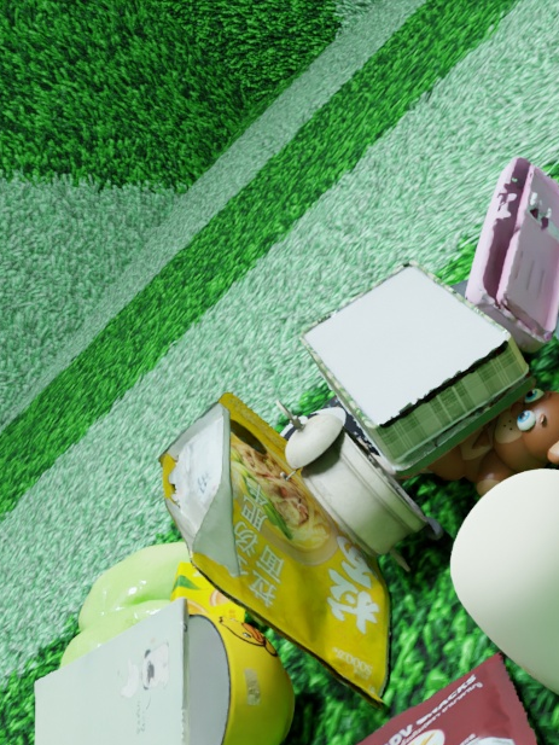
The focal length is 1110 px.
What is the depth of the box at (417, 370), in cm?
79.1
